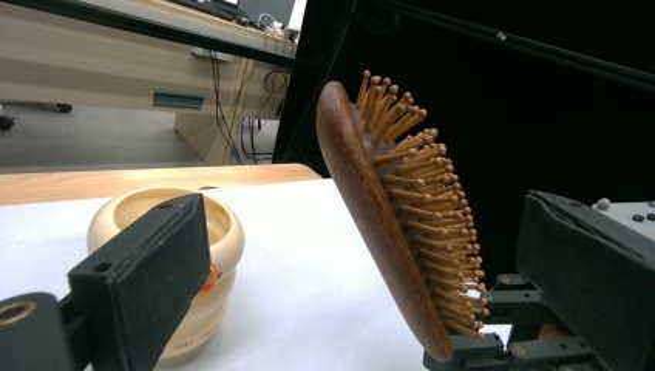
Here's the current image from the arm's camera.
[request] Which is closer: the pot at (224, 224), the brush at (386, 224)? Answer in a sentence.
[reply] The pot at (224, 224) and the brush at (386, 224) differ in depth, and the closer of them is the brush.
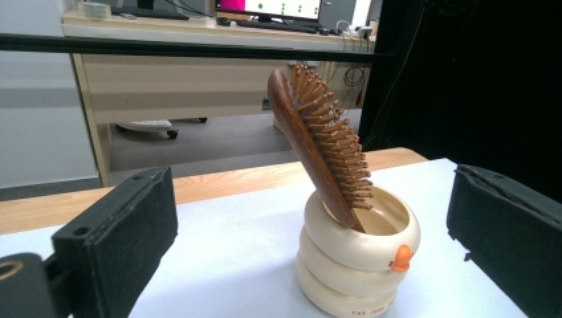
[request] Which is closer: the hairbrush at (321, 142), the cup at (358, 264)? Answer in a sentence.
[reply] The hairbrush at (321, 142) and the cup at (358, 264) differ in depth, and the closer of them is the hairbrush.
